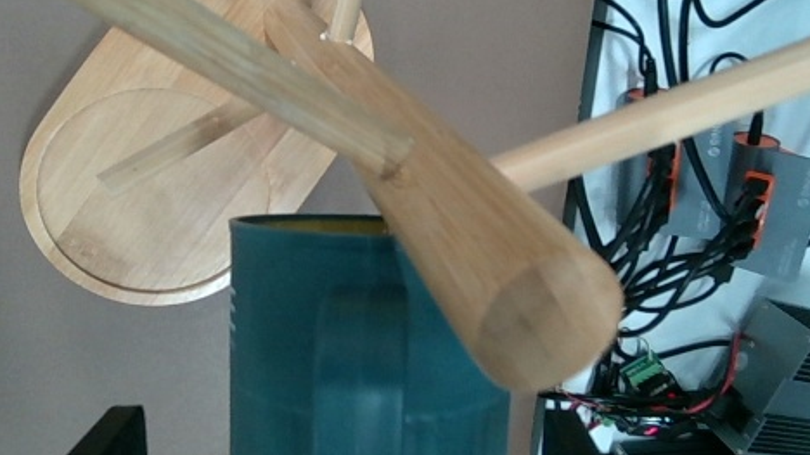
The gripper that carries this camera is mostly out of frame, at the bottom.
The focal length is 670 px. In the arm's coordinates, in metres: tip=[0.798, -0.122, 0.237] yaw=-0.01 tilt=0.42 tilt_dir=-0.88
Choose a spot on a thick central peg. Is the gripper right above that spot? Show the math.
Thick central peg: pixel (468, 213)
Where the gripper would land: (344, 447)
Gap right in the picture ≈ 0.016 m
Gap up in the picture ≈ 0.075 m
Picture right, in the arm's axes = (cos(yaw), sin(yaw)) = (cos(-0.01), sin(-0.01)) = (1.000, -0.010)
Picture up, in the arm's axes = (-sin(yaw), cos(yaw)) = (0.010, 1.000)
Move = gap right · picture right + gap up · picture up = 0.016 · (1.000, -0.010) + 0.075 · (0.010, 1.000) = (0.017, 0.075) m
Goal = tip + move = (0.798, -0.122) + (0.017, 0.075) = (0.815, -0.047) m
Length of the move = √(0.017² + 0.075²) = 0.077 m
Lined up (within 0.02 m)? 0.077 ≥ 0.02, so no
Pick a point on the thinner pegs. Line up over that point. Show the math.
Thinner pegs: pixel (208, 32)
Where the gripper would land: (344, 447)
Gap right in the picture ≈ -0.021 m
Gap up in the picture ≈ 0.105 m
Picture right, in the arm's axes = (cos(yaw), sin(yaw)) = (cos(-0.01), sin(-0.01)) = (1.000, -0.010)
Picture up, in the arm's axes = (-sin(yaw), cos(yaw)) = (0.010, 1.000)
Move = gap right · picture right + gap up · picture up = -0.021 · (1.000, -0.010) + 0.105 · (0.010, 1.000) = (-0.020, 0.105) m
Goal = tip + move = (0.798, -0.122) + (-0.020, 0.105) = (0.778, -0.017) m
Length of the move = √((-0.020)² + 0.105²) = 0.107 m
Lined up already (within 0.02 m)? 0.107 ≥ 0.02, so no
